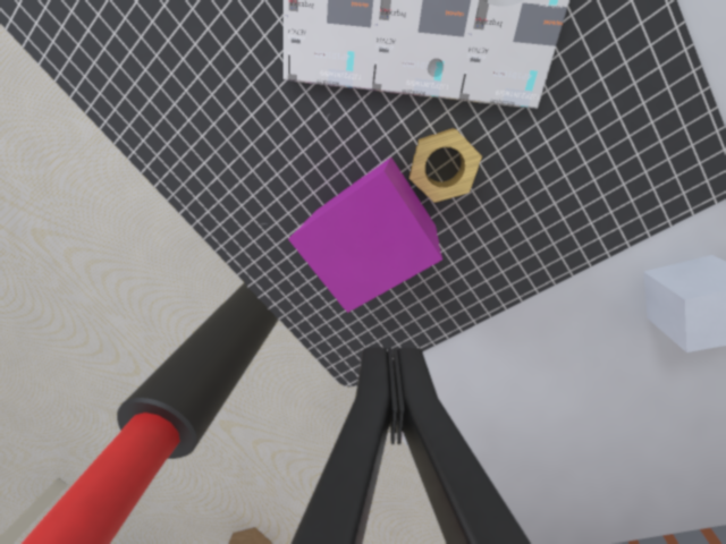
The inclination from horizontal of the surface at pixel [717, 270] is 90 degrees.
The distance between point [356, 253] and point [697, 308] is 21.0 centimetres.
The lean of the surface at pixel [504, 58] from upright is 90 degrees.
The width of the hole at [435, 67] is 1.0 centimetres.
